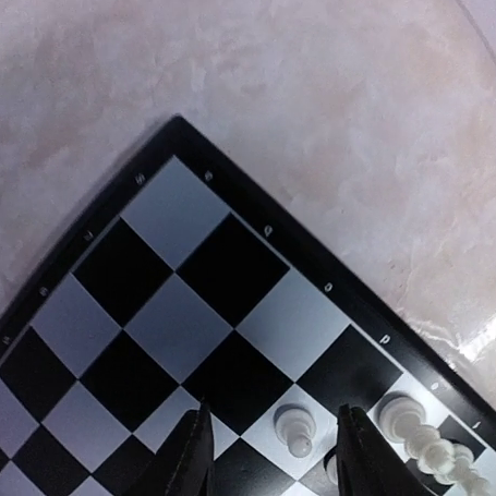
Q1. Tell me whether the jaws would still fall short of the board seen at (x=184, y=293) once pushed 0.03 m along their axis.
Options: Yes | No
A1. Yes

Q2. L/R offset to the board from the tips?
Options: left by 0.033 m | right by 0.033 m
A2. left by 0.033 m

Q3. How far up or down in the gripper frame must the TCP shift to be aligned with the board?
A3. up by 0.004 m

